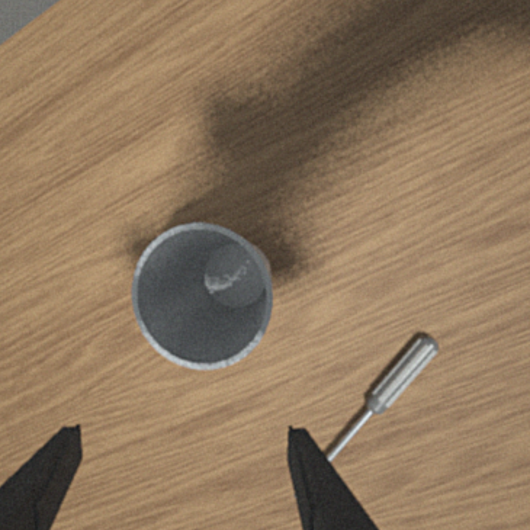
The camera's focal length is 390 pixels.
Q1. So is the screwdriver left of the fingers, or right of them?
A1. right

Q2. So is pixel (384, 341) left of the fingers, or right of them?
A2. right

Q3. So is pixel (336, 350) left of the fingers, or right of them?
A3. right

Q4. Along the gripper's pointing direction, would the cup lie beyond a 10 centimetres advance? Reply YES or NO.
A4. YES

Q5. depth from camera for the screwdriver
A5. 25.5 centimetres

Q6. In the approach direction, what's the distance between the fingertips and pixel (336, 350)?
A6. 15.2 centimetres

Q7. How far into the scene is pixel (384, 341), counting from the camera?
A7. 26.8 centimetres

